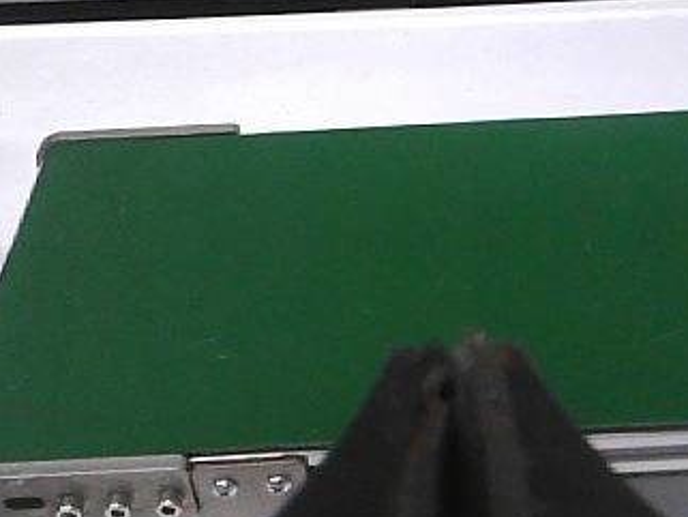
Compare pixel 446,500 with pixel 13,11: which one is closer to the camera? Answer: pixel 446,500
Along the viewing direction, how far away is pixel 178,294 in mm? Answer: about 365 mm
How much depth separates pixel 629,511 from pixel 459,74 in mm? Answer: about 469 mm
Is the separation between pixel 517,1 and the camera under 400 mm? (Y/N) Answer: N
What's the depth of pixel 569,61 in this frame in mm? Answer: about 552 mm
